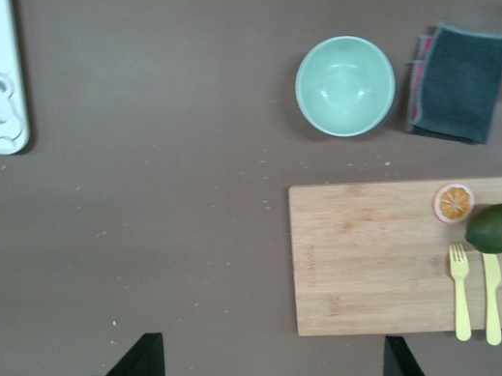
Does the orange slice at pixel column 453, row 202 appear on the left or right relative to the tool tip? Right.
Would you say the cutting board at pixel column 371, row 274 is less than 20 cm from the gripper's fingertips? No.
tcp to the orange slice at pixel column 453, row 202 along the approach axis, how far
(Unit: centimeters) Approximately 36.6 cm.
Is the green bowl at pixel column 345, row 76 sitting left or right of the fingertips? Right.
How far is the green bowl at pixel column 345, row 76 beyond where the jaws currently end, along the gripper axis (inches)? Approximately 14.1 in.
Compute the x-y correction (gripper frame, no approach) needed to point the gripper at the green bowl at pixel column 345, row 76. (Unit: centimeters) 7.2 cm to the right, then 19.5 cm up.
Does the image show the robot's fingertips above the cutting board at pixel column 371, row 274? No.
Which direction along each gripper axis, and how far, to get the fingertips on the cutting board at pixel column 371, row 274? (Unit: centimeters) 11.9 cm to the right, then 8.6 cm down, then 38.8 cm forward.
